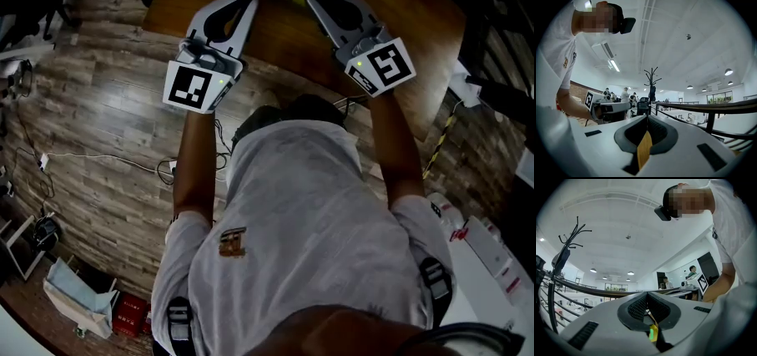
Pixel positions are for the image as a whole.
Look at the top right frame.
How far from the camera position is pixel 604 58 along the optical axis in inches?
87.80

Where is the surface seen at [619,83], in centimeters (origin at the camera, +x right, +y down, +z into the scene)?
(-267.3, -63.6, 475.8)

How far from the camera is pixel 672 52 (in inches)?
106.91

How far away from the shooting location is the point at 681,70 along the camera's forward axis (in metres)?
4.140

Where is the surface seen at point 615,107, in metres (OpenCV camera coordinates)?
(-0.096, 0.054, 0.139)

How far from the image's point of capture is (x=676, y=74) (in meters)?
4.926

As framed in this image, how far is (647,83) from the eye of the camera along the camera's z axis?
509.0 centimetres

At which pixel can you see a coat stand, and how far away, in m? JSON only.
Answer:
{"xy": [651, 81], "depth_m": 1.076}

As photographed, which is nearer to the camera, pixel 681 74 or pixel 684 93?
pixel 681 74

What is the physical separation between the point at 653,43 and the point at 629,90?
4731 millimetres

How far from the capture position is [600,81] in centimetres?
363.0

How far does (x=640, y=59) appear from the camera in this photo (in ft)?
10.900

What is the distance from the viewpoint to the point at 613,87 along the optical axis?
16.494 ft

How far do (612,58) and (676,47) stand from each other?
12.213ft

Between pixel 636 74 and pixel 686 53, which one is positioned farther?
pixel 636 74

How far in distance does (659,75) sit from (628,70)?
3.106 m

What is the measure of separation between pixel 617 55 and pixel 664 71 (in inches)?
158.97

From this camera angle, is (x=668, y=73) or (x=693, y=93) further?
(x=693, y=93)
